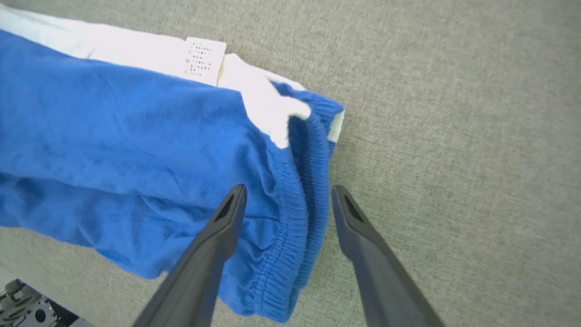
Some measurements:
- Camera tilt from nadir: 5°
